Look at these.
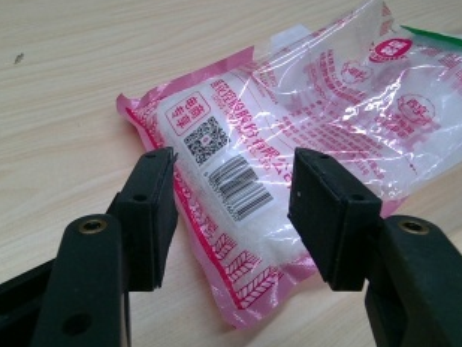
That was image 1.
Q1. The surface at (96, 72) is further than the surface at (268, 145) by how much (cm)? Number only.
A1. 8.4

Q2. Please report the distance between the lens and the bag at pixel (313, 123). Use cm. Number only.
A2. 18.5

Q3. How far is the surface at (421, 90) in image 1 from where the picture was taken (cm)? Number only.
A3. 18.8

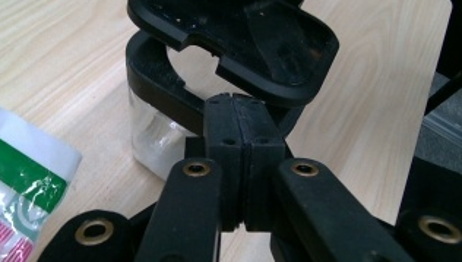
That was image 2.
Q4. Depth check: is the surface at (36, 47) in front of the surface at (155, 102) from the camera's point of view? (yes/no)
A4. No.

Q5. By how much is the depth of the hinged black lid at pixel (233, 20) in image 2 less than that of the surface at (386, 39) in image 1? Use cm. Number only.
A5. 8.7

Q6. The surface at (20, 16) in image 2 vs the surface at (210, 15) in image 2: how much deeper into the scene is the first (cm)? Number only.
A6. 9.2

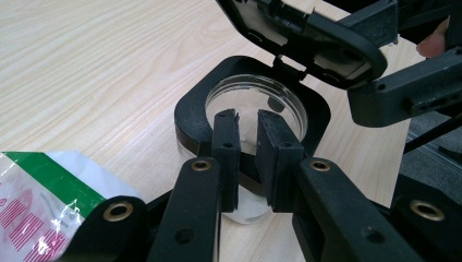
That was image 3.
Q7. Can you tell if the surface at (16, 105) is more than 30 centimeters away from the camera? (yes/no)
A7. No.

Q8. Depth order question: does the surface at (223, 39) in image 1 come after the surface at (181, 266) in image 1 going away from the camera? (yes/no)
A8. Yes.

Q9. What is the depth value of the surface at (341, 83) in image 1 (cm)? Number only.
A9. 20.3

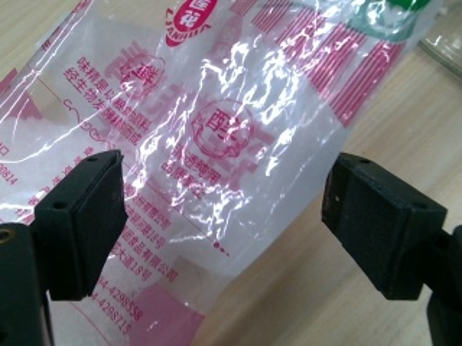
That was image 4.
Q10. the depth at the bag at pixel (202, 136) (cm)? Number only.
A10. 10.0

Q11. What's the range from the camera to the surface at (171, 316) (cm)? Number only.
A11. 9.8

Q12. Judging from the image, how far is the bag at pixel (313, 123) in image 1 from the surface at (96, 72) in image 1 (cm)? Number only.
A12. 17.8

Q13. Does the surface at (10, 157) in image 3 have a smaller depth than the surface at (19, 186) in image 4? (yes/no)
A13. No.

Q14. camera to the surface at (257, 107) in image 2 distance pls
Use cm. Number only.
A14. 10.2

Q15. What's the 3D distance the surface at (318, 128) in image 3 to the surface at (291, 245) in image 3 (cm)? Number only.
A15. 9.5

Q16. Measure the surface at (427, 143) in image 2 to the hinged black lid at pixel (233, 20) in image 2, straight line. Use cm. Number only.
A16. 122.3

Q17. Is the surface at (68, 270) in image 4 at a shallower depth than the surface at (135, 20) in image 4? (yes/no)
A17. Yes.

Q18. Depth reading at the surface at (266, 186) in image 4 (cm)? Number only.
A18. 9.4

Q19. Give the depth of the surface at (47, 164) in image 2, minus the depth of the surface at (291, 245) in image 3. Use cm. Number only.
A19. -6.3

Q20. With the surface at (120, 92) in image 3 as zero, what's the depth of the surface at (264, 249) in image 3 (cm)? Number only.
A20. -5.8

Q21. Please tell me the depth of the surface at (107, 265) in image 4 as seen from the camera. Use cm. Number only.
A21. 9.5

